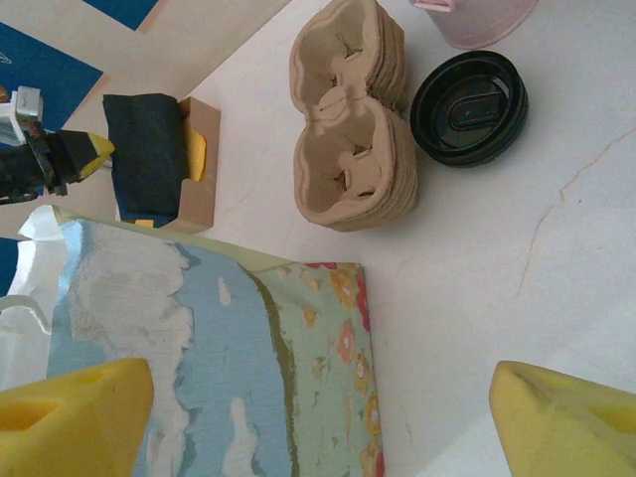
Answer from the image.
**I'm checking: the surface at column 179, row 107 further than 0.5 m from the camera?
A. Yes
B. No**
A

